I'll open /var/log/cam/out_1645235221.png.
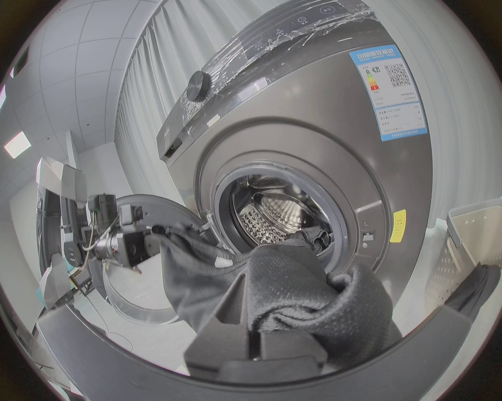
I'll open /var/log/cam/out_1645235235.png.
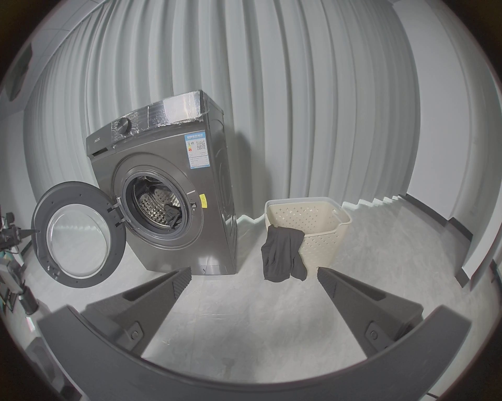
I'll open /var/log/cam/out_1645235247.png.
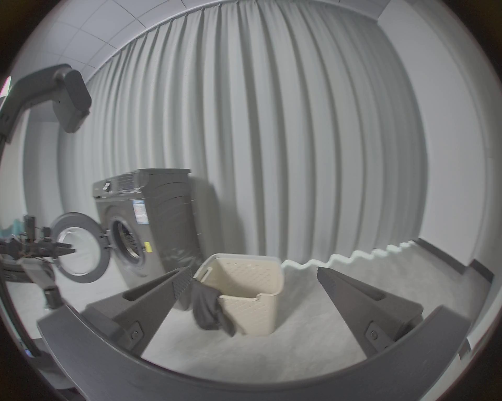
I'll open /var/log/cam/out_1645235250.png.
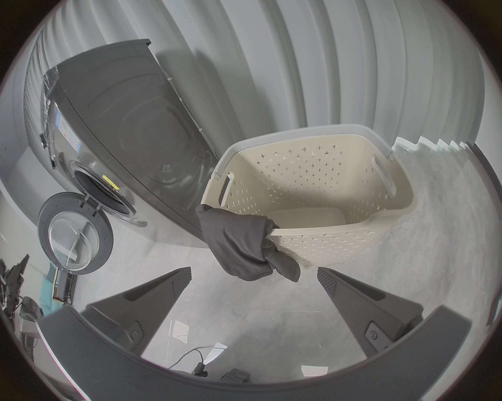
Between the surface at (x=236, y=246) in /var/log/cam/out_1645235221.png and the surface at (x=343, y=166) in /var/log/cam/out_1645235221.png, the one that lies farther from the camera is the surface at (x=236, y=246) in /var/log/cam/out_1645235221.png.
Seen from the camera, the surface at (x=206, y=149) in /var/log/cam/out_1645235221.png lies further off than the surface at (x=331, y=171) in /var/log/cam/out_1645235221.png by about 10 centimeters.
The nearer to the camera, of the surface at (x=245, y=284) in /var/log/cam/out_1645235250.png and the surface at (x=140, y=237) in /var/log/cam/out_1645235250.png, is the surface at (x=245, y=284) in /var/log/cam/out_1645235250.png.
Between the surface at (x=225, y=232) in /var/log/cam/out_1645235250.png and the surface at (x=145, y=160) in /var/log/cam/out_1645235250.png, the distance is 31 centimeters.
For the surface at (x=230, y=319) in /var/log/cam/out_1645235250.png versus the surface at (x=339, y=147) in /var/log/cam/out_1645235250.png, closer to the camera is the surface at (x=339, y=147) in /var/log/cam/out_1645235250.png.
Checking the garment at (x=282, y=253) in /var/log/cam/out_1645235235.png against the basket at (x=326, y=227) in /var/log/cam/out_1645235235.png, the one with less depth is the garment.
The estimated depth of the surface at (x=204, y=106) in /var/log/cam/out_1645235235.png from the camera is 34 centimeters.
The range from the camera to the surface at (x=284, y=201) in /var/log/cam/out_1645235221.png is 60 centimeters.
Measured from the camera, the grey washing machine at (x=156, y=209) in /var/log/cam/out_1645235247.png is 56 centimeters away.
